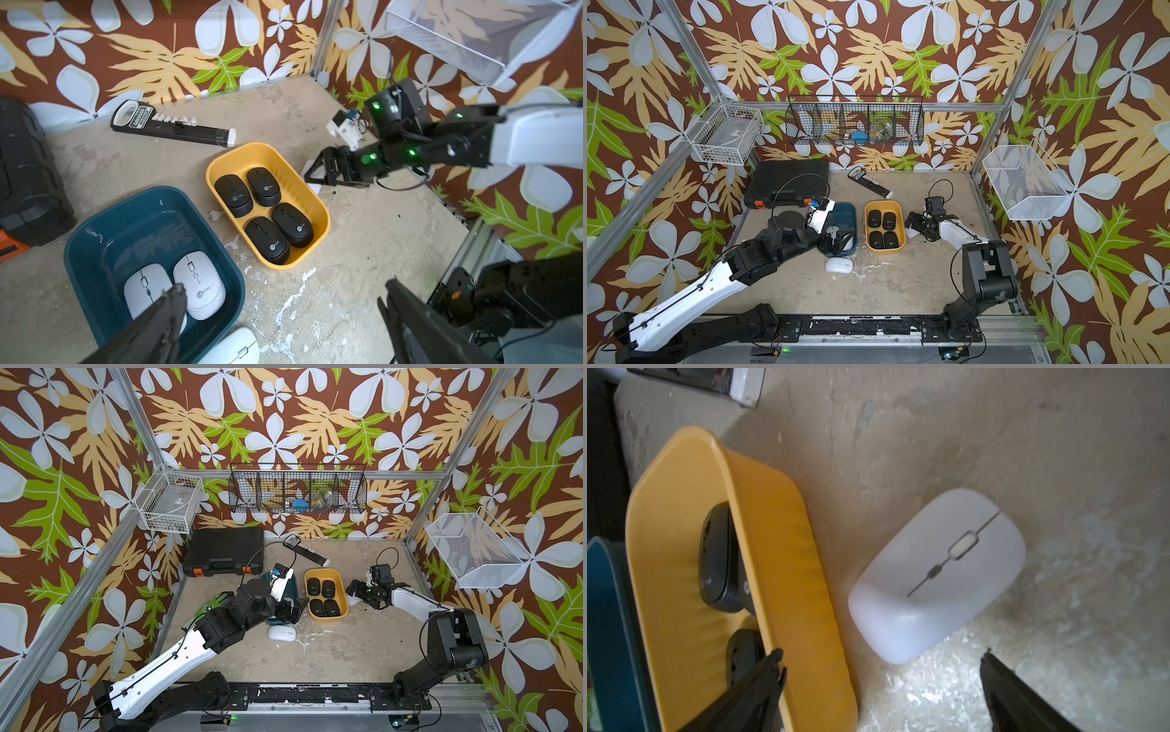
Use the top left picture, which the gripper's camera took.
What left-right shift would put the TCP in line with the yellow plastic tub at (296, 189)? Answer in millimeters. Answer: 16 mm right
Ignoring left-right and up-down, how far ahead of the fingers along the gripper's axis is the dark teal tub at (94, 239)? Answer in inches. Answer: 7.1 in
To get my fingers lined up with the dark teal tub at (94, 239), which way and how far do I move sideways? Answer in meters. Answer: 0.301 m left
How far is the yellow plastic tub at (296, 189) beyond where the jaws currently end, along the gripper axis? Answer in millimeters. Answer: 329 mm
